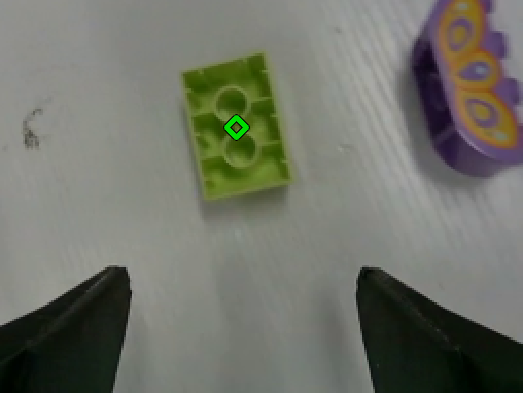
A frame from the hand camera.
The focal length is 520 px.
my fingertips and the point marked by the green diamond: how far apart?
Something like 57 millimeters.
